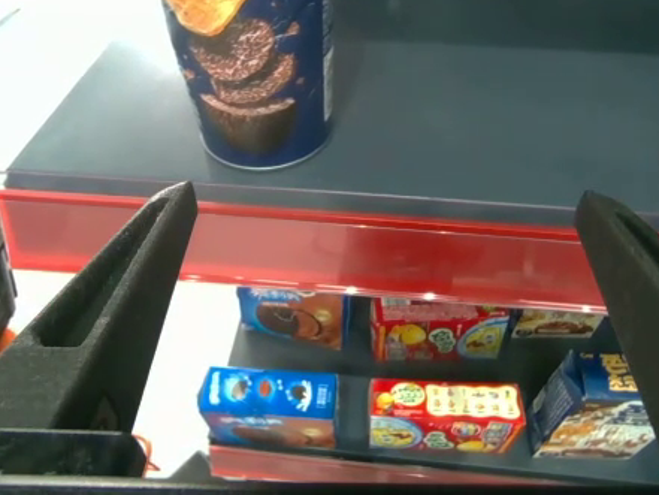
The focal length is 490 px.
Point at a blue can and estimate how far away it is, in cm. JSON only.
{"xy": [248, 18], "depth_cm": 17.3}
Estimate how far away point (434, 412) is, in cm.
46.4
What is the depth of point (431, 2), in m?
0.326
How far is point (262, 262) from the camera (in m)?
0.224
